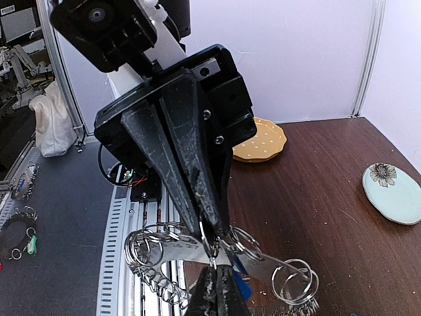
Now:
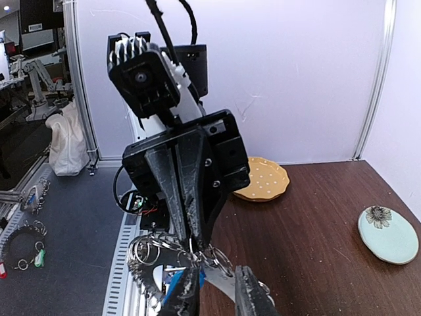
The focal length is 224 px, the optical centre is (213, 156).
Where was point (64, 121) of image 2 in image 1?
[47, 100]
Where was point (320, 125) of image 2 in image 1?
[315, 81]
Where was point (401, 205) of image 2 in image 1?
[405, 162]
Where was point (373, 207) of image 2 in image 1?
[377, 165]
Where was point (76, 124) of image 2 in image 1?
[59, 102]
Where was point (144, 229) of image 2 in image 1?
[135, 201]
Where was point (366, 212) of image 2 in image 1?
[370, 169]
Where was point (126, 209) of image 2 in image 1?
[116, 182]
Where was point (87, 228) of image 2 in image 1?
[77, 207]
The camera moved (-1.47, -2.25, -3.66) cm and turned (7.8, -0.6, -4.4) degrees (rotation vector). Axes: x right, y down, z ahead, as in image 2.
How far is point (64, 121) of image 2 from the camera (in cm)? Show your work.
Match in image 1: (47, 100)
Lens distortion: too large to triangulate
Depth by eye ≈ 60.6 cm
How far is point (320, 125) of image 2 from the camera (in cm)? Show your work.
Match in image 1: (315, 81)
Lens distortion: too large to triangulate
Depth by eye ≈ 73.6 cm
